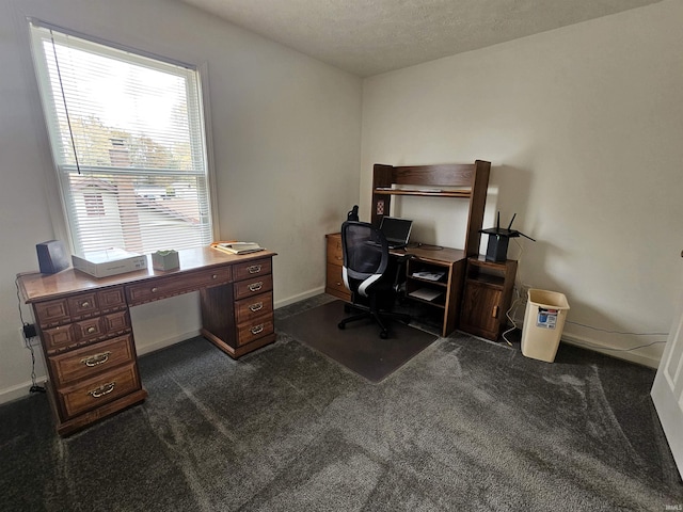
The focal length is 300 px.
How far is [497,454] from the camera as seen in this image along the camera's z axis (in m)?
1.55

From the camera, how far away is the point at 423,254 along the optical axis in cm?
286

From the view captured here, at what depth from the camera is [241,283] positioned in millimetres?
2264

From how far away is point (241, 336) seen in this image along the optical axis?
7.68 feet

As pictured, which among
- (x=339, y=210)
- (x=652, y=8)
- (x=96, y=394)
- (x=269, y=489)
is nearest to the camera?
(x=269, y=489)

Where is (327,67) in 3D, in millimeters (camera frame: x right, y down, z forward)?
(-155, -2029, 3258)

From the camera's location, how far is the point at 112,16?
6.28ft

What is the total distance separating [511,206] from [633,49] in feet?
4.23

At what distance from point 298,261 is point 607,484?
2.83 metres

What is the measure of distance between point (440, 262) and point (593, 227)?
1225 mm

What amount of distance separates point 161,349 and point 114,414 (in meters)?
0.73

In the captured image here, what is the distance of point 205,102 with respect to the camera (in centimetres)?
239

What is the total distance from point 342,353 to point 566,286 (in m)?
2.03

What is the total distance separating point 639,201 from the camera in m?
2.23

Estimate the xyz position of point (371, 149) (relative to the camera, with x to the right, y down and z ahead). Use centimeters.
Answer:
(38, -132, 376)

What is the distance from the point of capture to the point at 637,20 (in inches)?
82.2

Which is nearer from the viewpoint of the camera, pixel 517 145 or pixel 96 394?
pixel 96 394

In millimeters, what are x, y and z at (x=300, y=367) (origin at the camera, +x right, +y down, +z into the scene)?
(-306, 832, 2256)

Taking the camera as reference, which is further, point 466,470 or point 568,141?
point 568,141

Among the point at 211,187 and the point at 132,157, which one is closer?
the point at 132,157

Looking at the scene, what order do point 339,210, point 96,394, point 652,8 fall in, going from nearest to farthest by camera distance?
point 96,394 < point 652,8 < point 339,210

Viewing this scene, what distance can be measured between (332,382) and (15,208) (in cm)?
219

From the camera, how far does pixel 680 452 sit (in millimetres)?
1468
